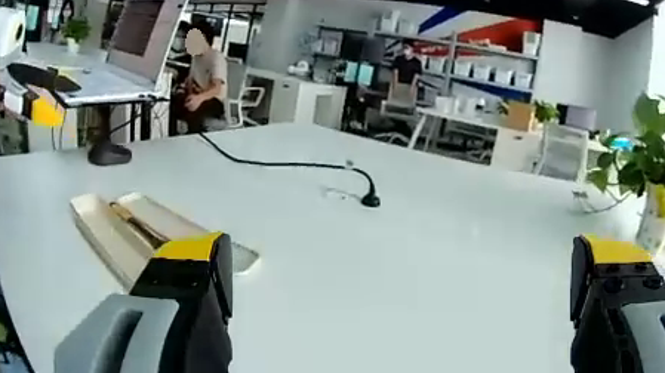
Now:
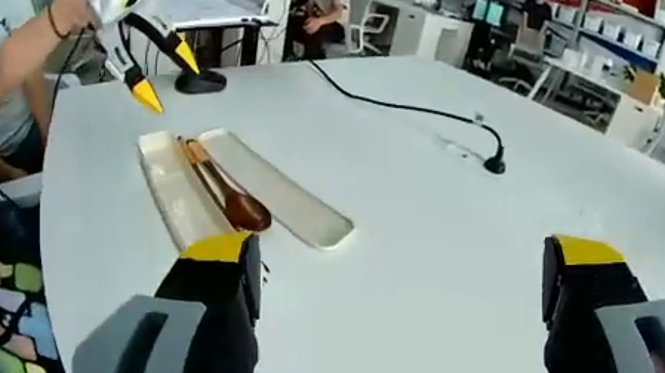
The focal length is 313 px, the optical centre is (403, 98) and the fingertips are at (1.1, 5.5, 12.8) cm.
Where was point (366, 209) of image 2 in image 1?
[269, 245]
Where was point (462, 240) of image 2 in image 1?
[355, 259]
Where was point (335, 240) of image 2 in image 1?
[245, 268]
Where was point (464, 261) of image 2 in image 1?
[360, 273]
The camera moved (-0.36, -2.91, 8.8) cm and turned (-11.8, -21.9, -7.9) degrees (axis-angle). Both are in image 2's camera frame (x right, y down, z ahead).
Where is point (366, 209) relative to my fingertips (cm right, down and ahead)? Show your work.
Same point in image 1: (269, 245)
Lens distortion: too large to triangulate
Depth ≈ 32.9 cm
Right of the camera ≈ -4.0 cm
Down from the camera ≈ 12.2 cm
Offset = (right, down, depth) - fingertips = (-4.0, 12.2, 32.9) - (1.1, 5.5, 12.8) = (-5.1, 6.7, 20.1) cm
Between the fingers? no
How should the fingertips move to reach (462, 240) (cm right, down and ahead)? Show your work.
Same point in image 1: (355, 259)
Lens distortion: noticeable, but triangulation still works here
Without the rotation = (355, 259) rotated by (11.8, 21.9, 7.9) degrees = (459, 185)
Shift in y = 185 - 240 = -55 px
Pixels from centre = 185 - 98 = 87 px
Depth = (focal length · move down - pixels from centre · move ahead) / shift = (313 · (-2.91) - 87 · 8.8) / (-55) = (-910.83 - 765.6) / (-55) = -1676.43 / (-55) = 30.5 cm
Right of the camera ≈ 6.3 cm
Down from the camera ≈ 15.1 cm
Offset = (right, down, depth) - fingertips = (6.3, 15.1, 30.5) - (1.1, 5.5, 12.8) = (5.2, 9.6, 17.7) cm
Between the fingers? no
